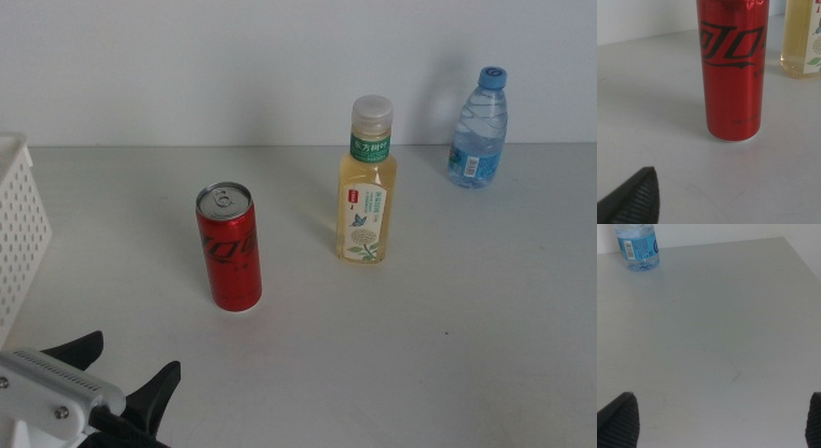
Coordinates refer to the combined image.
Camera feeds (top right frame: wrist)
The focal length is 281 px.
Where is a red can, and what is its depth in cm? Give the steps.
Location: (733, 68)
Edge pixels: (702, 70), (764, 70)
Size in the image = 764 - 702 = 62 px
Real size: about 5.2 cm
Distance = focal length * real size / size in the image = 281 * 5.2 / 62 = 23.6 cm
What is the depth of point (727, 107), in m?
0.249
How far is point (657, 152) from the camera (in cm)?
27.5
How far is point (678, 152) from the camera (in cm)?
27.6
